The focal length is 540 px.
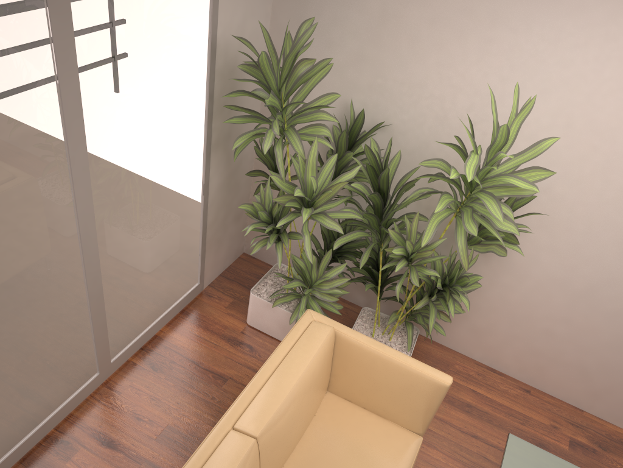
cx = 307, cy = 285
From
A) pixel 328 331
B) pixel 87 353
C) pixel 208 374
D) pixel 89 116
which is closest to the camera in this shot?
pixel 89 116

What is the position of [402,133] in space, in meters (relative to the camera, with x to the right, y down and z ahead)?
(0.59, -0.94, 3.32)

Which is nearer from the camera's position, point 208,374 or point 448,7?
point 448,7

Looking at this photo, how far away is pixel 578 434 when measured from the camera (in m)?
3.65

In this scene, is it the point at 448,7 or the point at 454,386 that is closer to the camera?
the point at 448,7

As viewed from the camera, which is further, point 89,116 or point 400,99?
point 400,99

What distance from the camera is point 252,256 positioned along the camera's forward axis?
177 inches

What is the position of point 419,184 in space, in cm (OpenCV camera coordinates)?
(72, -65, 346)

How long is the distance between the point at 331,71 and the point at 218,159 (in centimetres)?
90

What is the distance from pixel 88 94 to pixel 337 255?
6.10 feet

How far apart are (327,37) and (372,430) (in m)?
2.30

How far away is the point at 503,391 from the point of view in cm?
383

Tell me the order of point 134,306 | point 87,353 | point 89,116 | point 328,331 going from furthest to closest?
point 134,306, point 87,353, point 328,331, point 89,116

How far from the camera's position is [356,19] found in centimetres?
308

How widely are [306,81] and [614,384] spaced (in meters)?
2.82

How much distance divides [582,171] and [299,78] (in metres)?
1.64

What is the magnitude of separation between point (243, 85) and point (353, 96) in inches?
27.2

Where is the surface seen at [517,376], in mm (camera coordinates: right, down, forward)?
(1535, 662, 3929)

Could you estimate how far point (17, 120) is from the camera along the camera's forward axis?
6.49ft

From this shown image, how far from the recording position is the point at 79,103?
2.20m

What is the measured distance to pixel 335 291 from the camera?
326 centimetres

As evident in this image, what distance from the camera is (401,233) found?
290cm

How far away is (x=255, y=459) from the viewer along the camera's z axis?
2.29m
